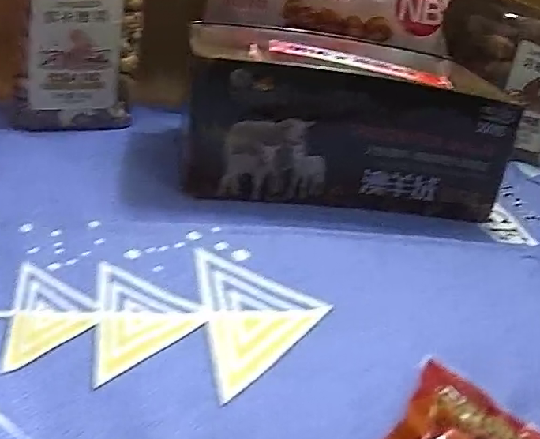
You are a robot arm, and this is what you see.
need distance the surface at (427, 147) to the surface at (43, 211)
In centimeters, please. Roughly is fine.
22cm
How far does the nut jar seen at (82, 39) sit from the surface at (205, 267)? In centimeters, please. Roughly is fine.
22cm
Can you tell how far the surface at (418, 354) is from the camera? In centimeters, please. Roughly is fine.
25cm
